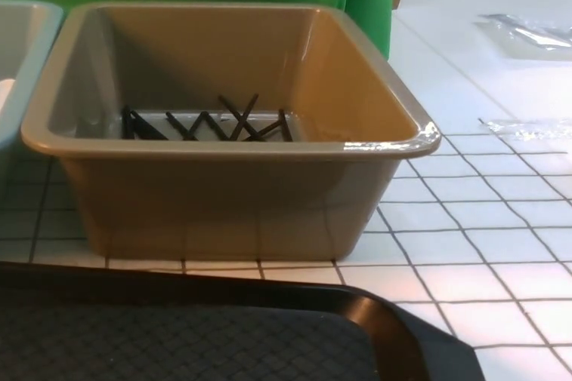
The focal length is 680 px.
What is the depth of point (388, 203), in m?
0.504
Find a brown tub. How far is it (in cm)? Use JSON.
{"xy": [191, 200], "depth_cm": 38.9}
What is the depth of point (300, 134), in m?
0.589
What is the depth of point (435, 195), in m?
0.514
